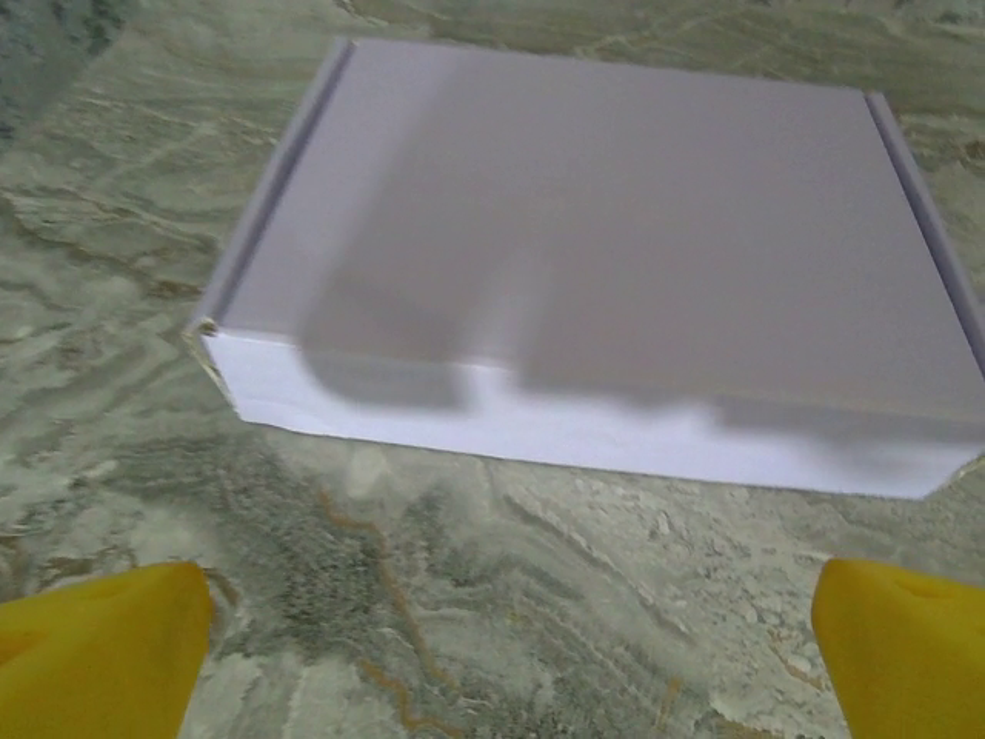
**Question:** What's the image-vertical offset of the paper box at pixel x=601, y=231 from the gripper's line in the wrist camera? Roughly is fine.
**Answer:** up: 3cm

**Question:** How far past the fingertips, in the pointing direction, is the paper box at pixel x=601, y=231? Roughly is fine.
**Answer:** 10cm

**Question:** Is the gripper currently to the right of the paper box at pixel x=601, y=231, so that it must move left?
**Answer:** no

